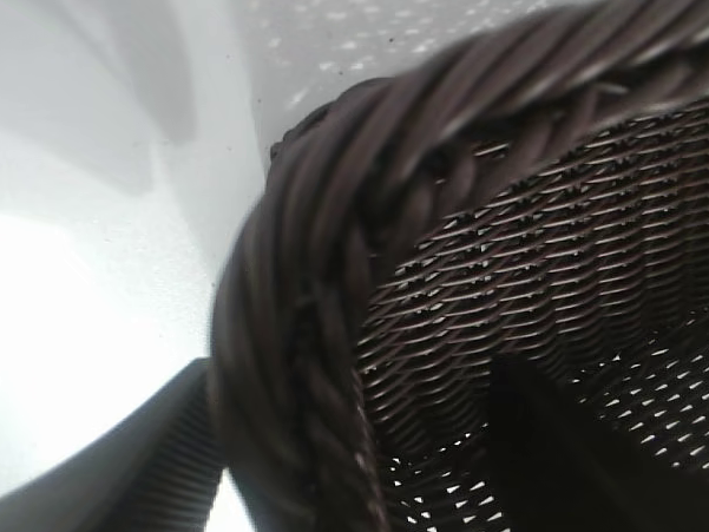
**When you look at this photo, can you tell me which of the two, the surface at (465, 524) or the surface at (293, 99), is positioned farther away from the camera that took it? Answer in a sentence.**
The surface at (465, 524) is the more distant one.

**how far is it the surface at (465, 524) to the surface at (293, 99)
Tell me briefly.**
Straight line: 15.2 cm.

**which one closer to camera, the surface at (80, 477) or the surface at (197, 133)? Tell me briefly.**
The surface at (80, 477), I think.

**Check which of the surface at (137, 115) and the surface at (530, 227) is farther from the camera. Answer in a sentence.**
That would be the surface at (530, 227).

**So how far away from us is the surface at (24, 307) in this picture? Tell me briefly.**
Estimated at 17.5 cm.

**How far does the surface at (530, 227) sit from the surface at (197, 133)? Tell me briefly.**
Best guess: 11.5 cm.

